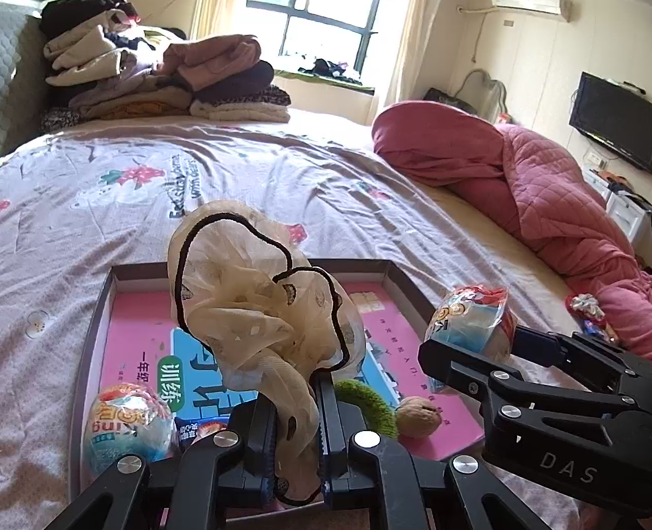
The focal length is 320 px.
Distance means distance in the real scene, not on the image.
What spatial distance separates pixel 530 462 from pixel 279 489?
0.280 feet

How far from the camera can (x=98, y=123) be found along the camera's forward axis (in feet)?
2.607

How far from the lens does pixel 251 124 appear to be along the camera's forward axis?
101.3cm

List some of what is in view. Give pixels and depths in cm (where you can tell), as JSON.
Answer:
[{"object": "walnut", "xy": [418, 416], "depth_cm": 19.3}, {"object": "cream sheer scrunchie", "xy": [254, 303], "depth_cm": 10.0}, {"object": "green ring", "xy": [369, 406]}, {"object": "pink quilt", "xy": [536, 190], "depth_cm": 62.7}, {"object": "shallow grey box", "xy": [93, 334], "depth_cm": 18.6}, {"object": "round wrapped snack", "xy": [126, 426], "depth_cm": 11.9}]

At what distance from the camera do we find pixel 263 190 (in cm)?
51.5

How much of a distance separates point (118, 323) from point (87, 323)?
0.030 meters

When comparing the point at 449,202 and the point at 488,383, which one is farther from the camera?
the point at 449,202

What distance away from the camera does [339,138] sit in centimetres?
102.3

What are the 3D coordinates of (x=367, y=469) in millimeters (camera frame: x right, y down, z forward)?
(11, 50, 66)

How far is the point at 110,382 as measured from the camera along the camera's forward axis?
0.181 metres

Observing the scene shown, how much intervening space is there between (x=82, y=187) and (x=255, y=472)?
1.749 feet

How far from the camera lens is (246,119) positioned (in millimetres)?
1052

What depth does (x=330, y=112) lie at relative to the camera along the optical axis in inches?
108.50

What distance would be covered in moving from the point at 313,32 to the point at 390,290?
11.652 feet

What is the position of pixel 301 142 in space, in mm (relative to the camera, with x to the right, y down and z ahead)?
(-60, -320, 780)

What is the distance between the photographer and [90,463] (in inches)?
4.12

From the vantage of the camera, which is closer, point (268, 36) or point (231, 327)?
point (231, 327)

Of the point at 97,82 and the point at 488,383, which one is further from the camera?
the point at 97,82
